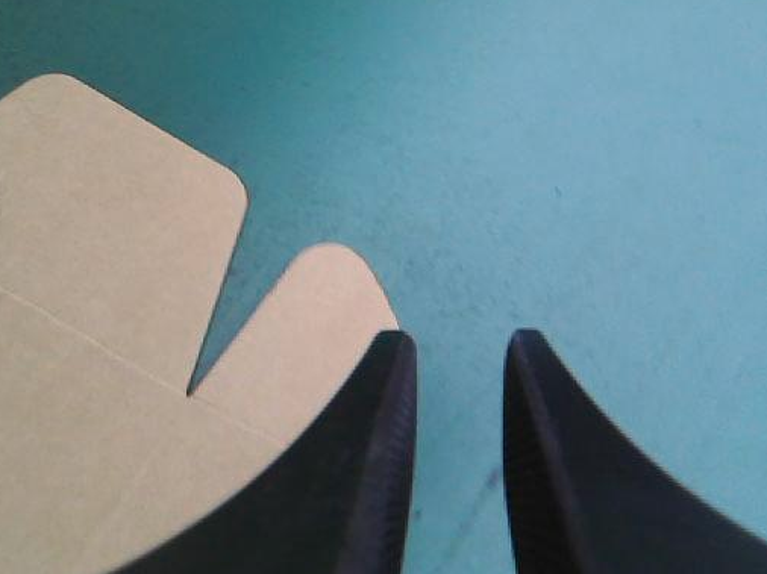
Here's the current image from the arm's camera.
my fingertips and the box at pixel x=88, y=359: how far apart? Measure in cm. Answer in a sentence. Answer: The box at pixel x=88, y=359 sits 27.5 centimetres from the gripper's fingertips.
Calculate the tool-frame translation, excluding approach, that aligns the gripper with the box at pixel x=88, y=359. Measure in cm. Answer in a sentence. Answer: In the gripper's own frame, pointing the fingers straight at the box at pixel x=88, y=359 calls for a shift of 16.4 centimetres to the left and 11.9 centimetres down.
